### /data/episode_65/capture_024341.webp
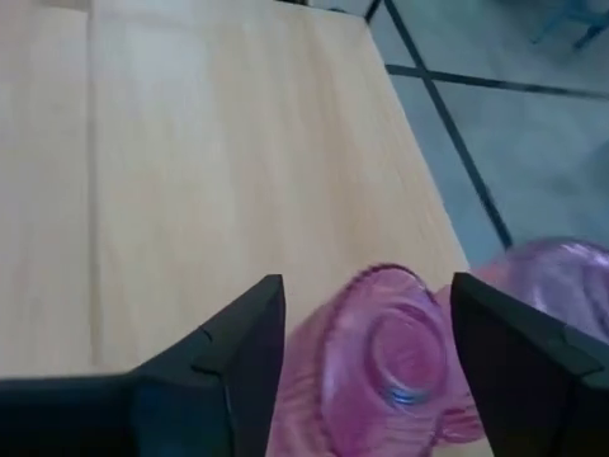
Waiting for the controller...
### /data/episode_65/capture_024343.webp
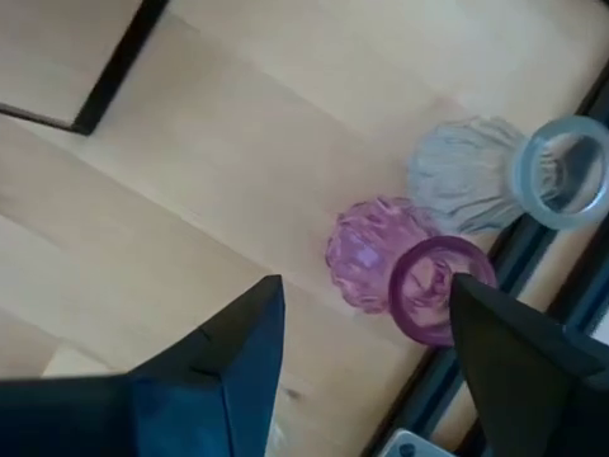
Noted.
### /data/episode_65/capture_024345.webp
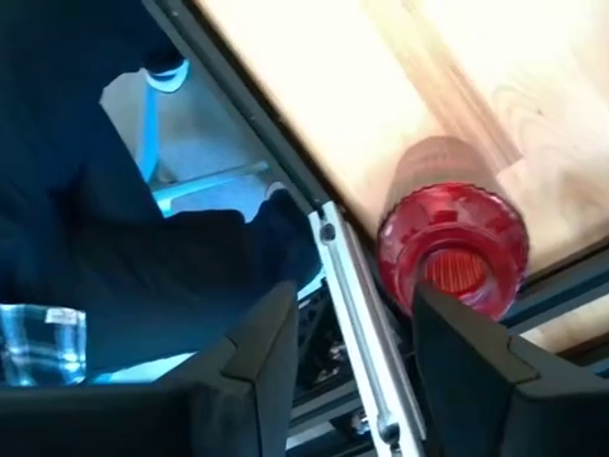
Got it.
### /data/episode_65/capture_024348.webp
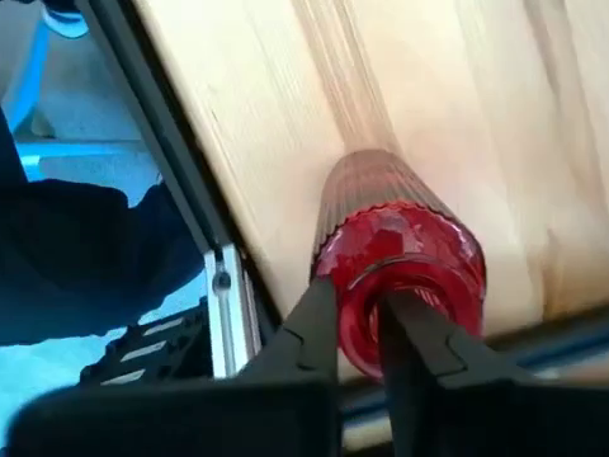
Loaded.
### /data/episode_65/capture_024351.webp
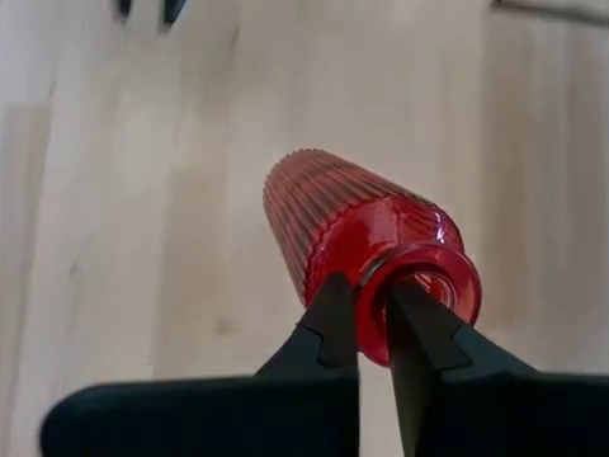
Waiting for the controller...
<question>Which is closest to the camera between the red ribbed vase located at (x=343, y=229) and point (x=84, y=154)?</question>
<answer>Of the two, the red ribbed vase located at (x=343, y=229) and point (x=84, y=154), the one nearest the camera is the red ribbed vase located at (x=343, y=229).</answer>
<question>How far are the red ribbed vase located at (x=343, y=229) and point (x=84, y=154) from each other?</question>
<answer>Taking depth into account, the red ribbed vase located at (x=343, y=229) and point (x=84, y=154) are 29.1 cm apart.</answer>
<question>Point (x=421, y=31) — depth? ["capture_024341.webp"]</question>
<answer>Point (x=421, y=31) has a depth from the camera of 231.5 cm.</answer>
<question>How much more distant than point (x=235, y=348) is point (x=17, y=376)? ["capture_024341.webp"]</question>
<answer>Depth-wise, point (x=17, y=376) exceeds point (x=235, y=348) by 20.0 cm.</answer>
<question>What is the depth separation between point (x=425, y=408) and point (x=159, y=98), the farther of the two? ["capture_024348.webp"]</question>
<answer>The depth of point (x=159, y=98) exceeds that of point (x=425, y=408) by 14.3 cm.</answer>
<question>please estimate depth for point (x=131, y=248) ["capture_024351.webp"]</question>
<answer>Point (x=131, y=248) appears at a camera distance of 32.9 cm.</answer>
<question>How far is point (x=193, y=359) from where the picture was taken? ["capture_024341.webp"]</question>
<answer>The distance between the lens and point (x=193, y=359) is 6.4 cm.</answer>
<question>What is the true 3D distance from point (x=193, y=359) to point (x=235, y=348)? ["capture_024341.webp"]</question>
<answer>The estimated distance from point (x=235, y=348) to point (x=193, y=359) is 0.7 cm.</answer>
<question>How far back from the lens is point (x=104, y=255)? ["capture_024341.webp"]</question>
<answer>The z-distance from the camera to point (x=104, y=255) is 17.8 cm.</answer>
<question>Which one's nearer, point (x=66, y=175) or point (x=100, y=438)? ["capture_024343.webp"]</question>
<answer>Of point (x=66, y=175) and point (x=100, y=438), the camera is closer to point (x=100, y=438).</answer>
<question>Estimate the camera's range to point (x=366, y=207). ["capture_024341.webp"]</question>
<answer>Point (x=366, y=207) appears at a camera distance of 24.0 cm.</answer>
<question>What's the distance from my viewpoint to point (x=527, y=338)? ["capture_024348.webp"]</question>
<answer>Along the camera's viewing axis, point (x=527, y=338) is 22.6 cm out.</answer>
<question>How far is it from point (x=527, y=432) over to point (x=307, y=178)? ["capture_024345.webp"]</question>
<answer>The segment joining point (x=527, y=432) and point (x=307, y=178) has a length of 21.0 cm.</answer>
